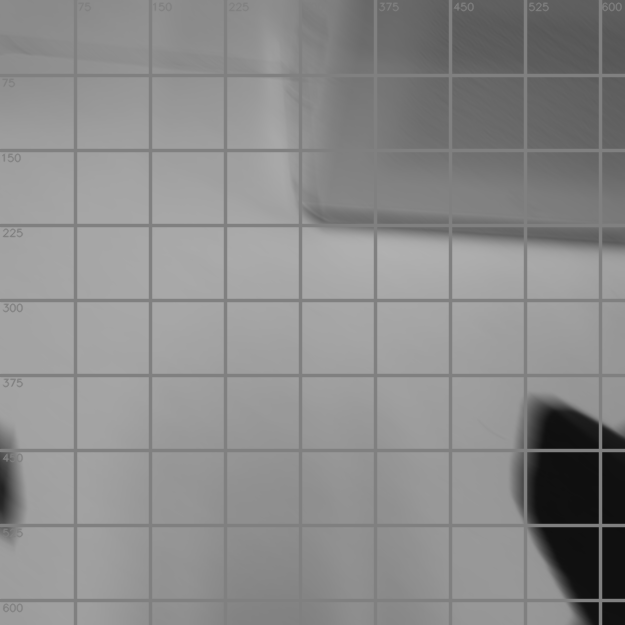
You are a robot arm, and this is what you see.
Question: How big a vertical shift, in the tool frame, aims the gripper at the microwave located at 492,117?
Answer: Up 1.9 cm

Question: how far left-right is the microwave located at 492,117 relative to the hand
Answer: Right 16.7 cm

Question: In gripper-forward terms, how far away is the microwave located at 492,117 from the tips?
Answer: Approximately 37.5 cm

